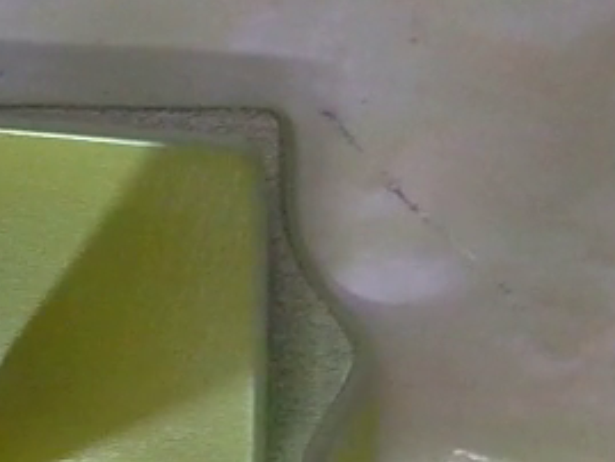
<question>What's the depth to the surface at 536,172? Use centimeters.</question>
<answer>10.9</answer>
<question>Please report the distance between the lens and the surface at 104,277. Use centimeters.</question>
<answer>11.5</answer>
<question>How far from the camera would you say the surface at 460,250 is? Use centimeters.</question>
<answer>11.4</answer>
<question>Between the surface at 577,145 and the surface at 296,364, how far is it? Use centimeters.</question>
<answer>4.6</answer>
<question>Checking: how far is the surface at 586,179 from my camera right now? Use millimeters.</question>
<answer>107</answer>
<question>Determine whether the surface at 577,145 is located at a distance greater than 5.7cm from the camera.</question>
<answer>yes</answer>
